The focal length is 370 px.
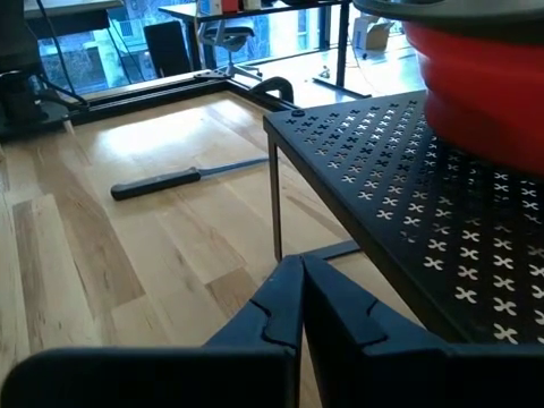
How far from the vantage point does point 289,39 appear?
3.772 m

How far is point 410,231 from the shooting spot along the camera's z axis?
0.148 m

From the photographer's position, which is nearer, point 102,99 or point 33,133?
point 33,133

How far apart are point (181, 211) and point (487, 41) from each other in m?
0.329

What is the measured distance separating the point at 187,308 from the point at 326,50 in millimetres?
4083

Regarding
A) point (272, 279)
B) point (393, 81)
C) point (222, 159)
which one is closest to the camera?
point (272, 279)

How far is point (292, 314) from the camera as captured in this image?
6.8 cm

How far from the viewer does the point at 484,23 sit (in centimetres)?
11.4

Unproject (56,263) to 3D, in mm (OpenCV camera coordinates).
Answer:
(-203, 56, 343)

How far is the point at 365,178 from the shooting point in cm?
18.2

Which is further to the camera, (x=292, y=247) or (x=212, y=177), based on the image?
(x=212, y=177)

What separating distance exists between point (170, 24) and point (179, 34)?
104 millimetres

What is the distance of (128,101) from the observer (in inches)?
26.89

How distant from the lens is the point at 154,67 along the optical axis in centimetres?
319.3

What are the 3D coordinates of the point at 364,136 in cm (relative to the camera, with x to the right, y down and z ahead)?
(5.6, -4.1, 22.2)

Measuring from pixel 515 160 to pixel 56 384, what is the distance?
19.7 centimetres

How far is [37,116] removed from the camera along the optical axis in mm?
603

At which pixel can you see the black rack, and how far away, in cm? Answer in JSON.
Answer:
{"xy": [445, 194], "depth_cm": 17.0}
